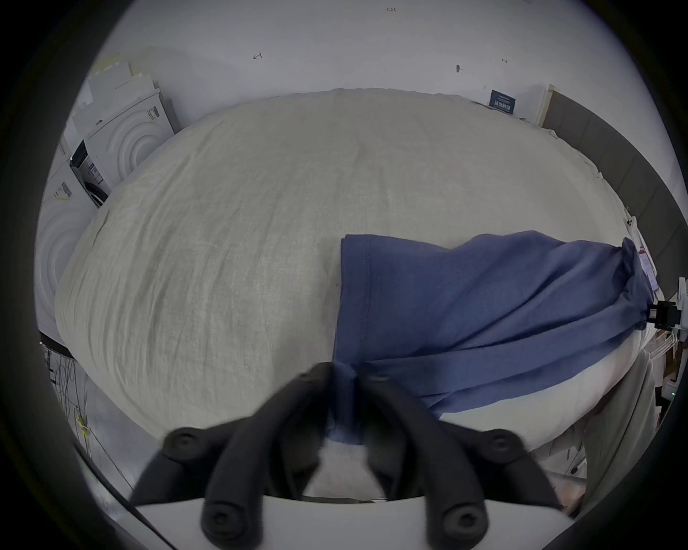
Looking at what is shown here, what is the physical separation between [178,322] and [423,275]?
206mm

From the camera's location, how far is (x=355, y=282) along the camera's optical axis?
136mm

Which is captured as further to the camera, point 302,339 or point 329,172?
point 329,172

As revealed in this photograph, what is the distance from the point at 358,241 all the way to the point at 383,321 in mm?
59

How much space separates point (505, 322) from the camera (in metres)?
0.120

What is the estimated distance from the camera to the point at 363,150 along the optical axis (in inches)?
9.93

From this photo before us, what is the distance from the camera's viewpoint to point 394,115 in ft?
1.135

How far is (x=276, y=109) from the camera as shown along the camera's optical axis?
45.0 centimetres

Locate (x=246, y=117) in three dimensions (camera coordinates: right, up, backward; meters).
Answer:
(-0.304, 0.490, -0.453)

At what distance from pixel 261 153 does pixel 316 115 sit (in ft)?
0.666

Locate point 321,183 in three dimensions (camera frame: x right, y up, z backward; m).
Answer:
(-0.026, 0.105, -0.214)

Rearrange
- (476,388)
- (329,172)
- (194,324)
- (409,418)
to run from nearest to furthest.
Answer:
(409,418) → (476,388) → (194,324) → (329,172)

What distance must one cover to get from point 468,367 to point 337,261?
0.405 feet

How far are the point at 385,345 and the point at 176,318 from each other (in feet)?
0.586

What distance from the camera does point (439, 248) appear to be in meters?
0.148

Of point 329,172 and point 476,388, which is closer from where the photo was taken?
point 476,388

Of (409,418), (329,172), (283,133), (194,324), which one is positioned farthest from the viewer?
(283,133)

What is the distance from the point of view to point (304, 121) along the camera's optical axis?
33.9 centimetres

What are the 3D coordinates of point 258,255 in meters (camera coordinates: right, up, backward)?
(-0.075, 0.018, -0.166)

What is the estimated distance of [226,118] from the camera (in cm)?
52.1

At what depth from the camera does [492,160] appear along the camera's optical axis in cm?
25.3

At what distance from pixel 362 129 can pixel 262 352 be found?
1.189 ft

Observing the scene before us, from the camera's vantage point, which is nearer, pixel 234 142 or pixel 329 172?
pixel 329 172
